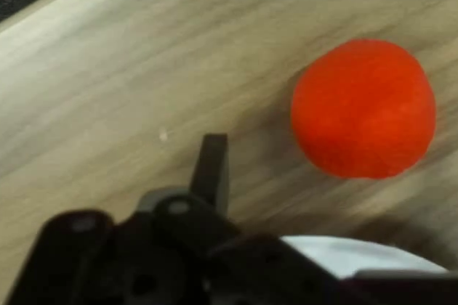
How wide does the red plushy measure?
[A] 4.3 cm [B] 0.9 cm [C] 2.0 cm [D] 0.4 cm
A
